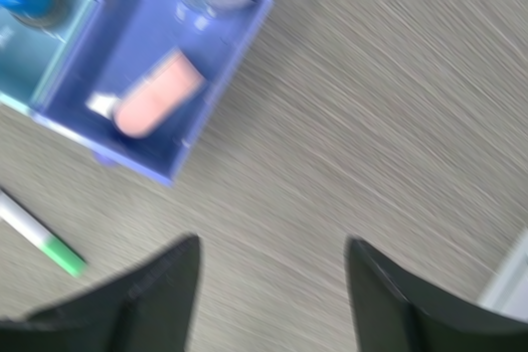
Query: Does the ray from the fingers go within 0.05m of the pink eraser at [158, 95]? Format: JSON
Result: {"value": false}
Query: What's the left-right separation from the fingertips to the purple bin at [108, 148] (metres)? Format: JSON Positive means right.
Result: {"right_m": -0.086}
